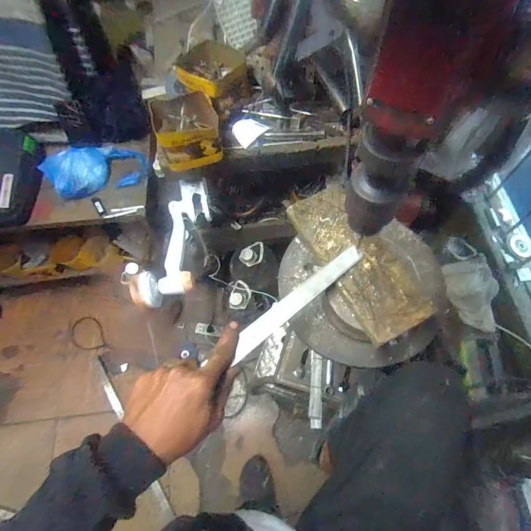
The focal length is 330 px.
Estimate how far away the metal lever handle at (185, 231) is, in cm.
76.5
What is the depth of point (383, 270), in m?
0.434
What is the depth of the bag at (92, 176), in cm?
100.6
